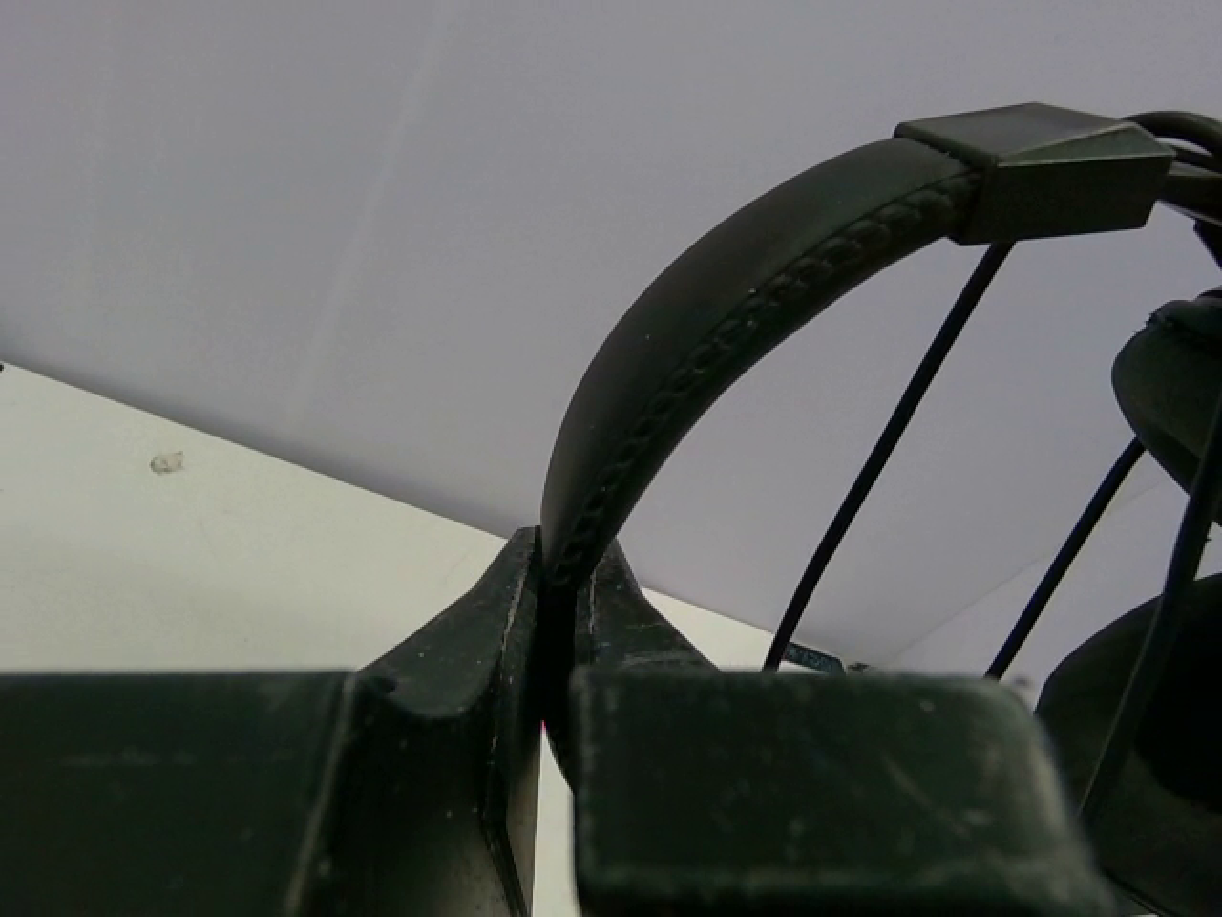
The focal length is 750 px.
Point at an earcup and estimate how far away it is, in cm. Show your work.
Location: (1169, 371)
Edges: (1166, 306), (1166, 469)
Apparent size = 469 - 306 = 163 px
True size ≈ 2.9 cm
Depth = focal length * true size / apparent size = 750 * 2.9 / 163 = 13.3 cm
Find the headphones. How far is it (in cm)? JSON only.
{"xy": [999, 176], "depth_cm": 8.8}
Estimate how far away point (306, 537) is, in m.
0.700
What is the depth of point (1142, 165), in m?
0.092
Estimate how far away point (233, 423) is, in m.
0.717
